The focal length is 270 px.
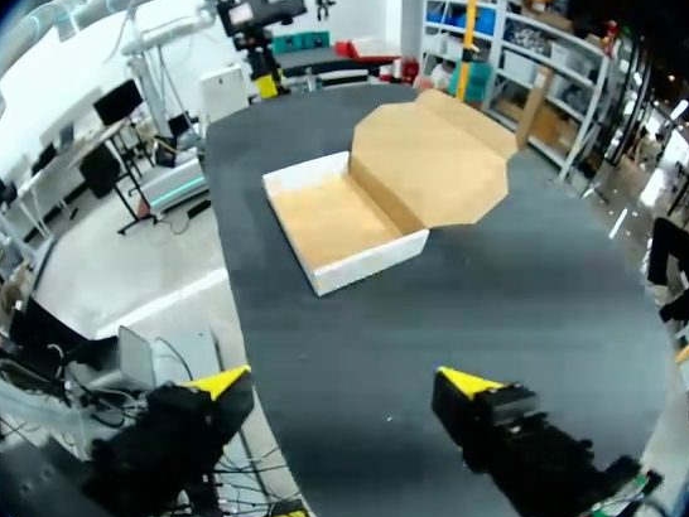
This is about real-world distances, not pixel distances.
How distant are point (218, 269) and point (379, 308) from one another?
1207mm

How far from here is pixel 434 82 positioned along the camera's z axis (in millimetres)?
2682

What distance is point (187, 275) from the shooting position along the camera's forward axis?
4.103 ft

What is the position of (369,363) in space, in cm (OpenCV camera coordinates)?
(2.5, 10.3, 24.5)

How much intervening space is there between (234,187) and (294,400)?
0.362 m

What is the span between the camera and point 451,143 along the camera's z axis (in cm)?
31.3

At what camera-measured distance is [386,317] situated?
27.6 centimetres

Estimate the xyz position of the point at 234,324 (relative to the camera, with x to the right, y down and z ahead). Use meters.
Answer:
(-0.492, 0.292, 1.080)

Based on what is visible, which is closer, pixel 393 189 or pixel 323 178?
pixel 393 189

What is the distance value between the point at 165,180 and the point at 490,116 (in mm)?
3059

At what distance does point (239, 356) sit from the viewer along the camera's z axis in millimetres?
991

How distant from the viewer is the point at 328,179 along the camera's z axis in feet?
1.364

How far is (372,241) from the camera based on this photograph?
336 millimetres

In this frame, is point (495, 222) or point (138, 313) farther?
point (138, 313)

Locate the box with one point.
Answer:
[333, 217]

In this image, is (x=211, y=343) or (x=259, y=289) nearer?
(x=259, y=289)

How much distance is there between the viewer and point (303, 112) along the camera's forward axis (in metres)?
0.622

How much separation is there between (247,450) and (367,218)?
89.0 cm
